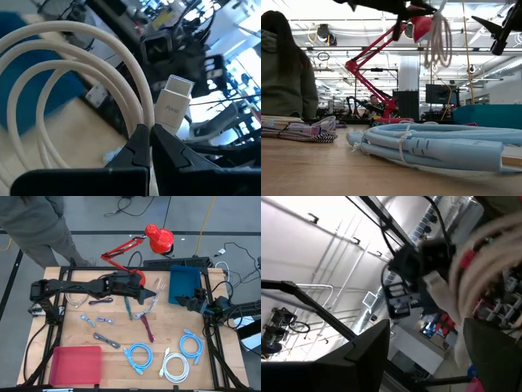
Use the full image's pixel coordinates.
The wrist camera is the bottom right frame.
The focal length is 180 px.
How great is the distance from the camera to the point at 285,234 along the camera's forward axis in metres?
2.17

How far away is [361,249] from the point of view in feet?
11.10

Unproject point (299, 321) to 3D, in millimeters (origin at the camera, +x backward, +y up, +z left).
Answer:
(-2972, -452, 1467)

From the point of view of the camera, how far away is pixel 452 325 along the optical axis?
8.660ft

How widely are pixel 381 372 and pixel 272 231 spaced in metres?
2.46

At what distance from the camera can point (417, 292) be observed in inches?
10.61

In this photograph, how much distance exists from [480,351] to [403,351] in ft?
16.76

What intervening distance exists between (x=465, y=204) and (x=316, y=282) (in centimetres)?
416.5

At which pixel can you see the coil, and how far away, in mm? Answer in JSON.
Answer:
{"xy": [517, 250], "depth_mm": 134}

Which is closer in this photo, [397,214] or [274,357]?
[274,357]

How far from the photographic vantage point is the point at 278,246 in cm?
219.1

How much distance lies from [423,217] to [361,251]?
1990mm

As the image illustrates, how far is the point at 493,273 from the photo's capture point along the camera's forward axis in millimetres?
146

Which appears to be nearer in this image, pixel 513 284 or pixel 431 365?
pixel 513 284

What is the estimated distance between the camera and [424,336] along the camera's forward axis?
15.827 feet

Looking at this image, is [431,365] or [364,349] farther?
[431,365]

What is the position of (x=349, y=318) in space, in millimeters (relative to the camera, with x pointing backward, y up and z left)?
(-4474, -601, 1018)

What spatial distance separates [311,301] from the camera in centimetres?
91.4
